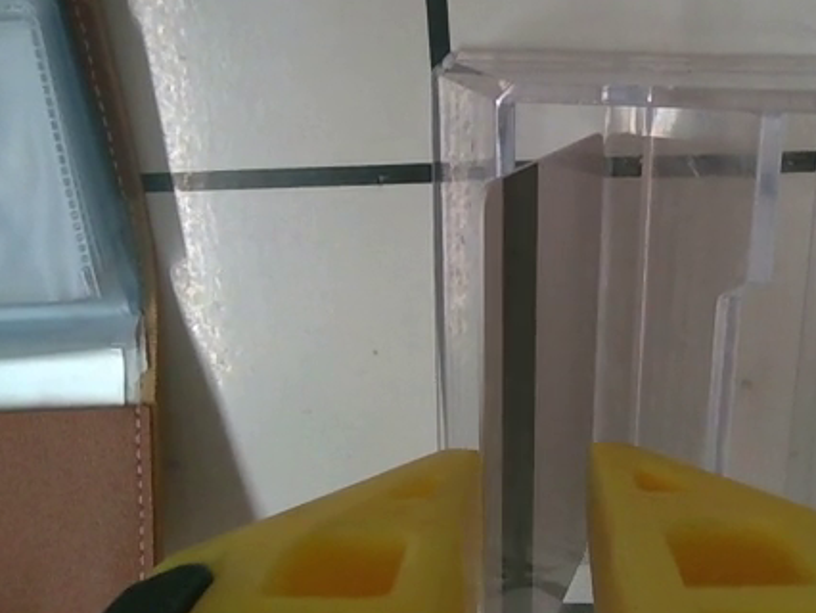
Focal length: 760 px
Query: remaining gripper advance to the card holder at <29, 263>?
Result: 57 millimeters.
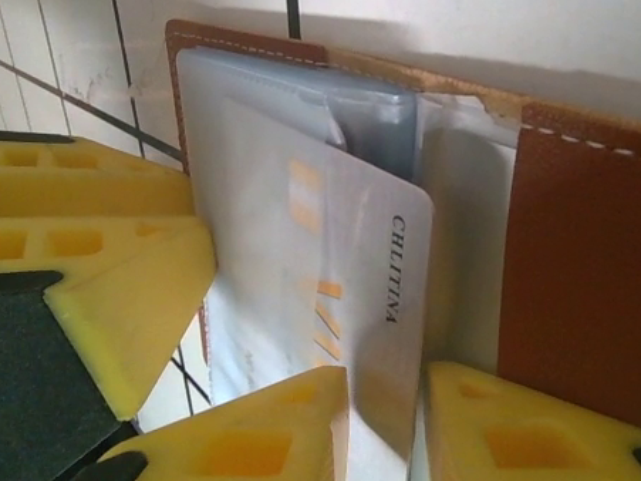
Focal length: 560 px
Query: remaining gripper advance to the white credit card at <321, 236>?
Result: 12 millimeters.
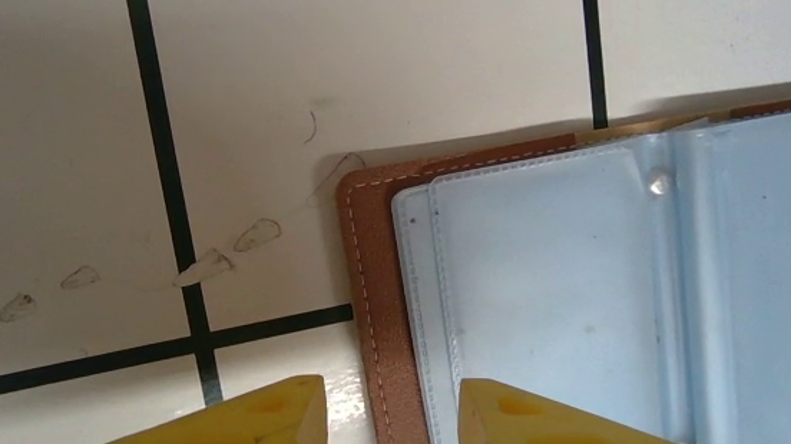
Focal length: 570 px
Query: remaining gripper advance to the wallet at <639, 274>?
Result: 44 millimeters.
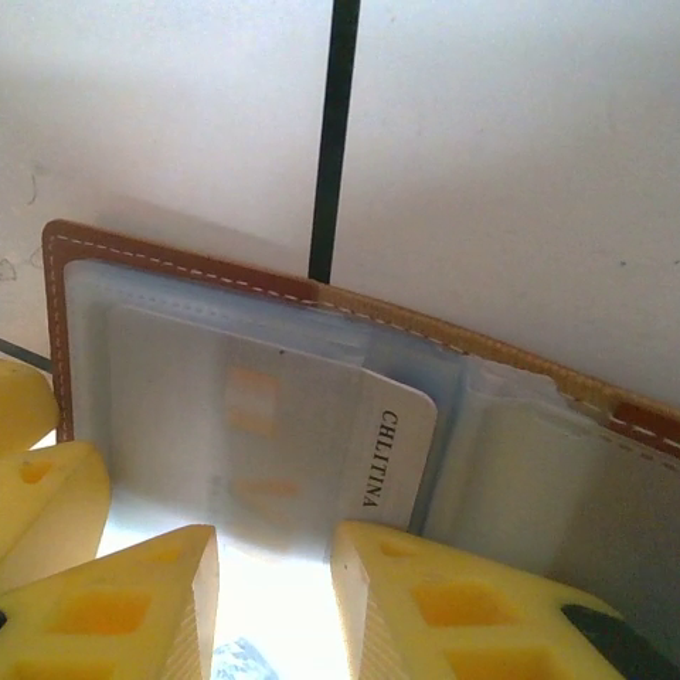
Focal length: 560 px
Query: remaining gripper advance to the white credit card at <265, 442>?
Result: 5 millimeters.
